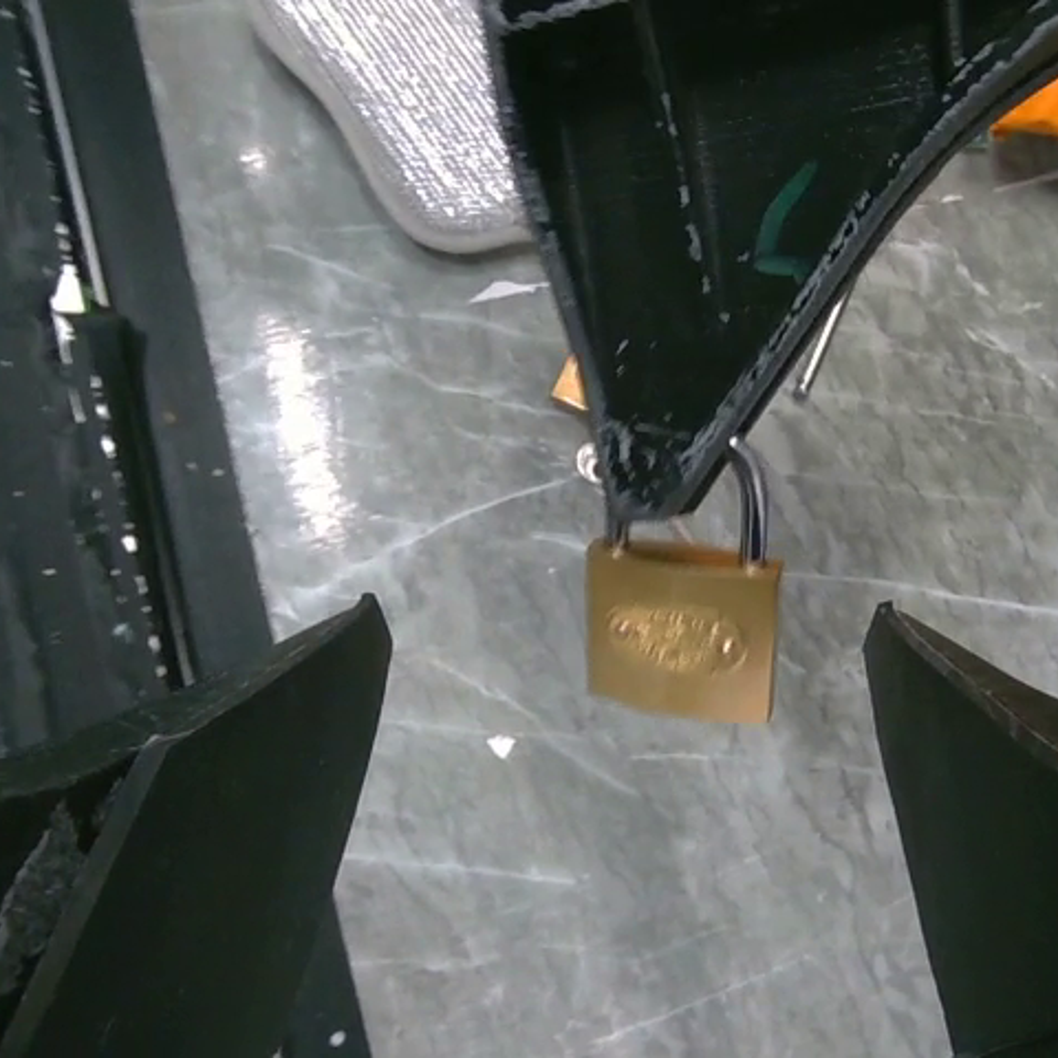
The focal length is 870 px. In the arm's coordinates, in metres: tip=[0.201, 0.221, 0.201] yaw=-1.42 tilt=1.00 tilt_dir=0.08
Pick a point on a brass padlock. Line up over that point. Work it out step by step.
Brass padlock: pixel (682, 635)
Where the gripper would land: (618, 632)
Error right in the image: about 0.012 m
Error up in the image: about -0.001 m
Image right, in the arm's axes = (cos(yaw), sin(yaw)) = (cos(-1.42), sin(-1.42)) = (0.150, -0.989)
Image up, in the arm's axes = (-sin(yaw), cos(yaw)) = (0.989, 0.150)
Move = error right * image right + error up * image up = 0.012 * (0.150, -0.989) + (-0.001) * (0.989, 0.150) = (0.001, -0.012) m
Target = tip + move = (0.201, 0.221) + (0.001, -0.012) = (0.202, 0.209) m
Length of the move = sqrt(0.001^2 + (-0.012)^2) = 0.012 m
Lined up already (within 0.02 m)? 0.012 < 0.02, so yes
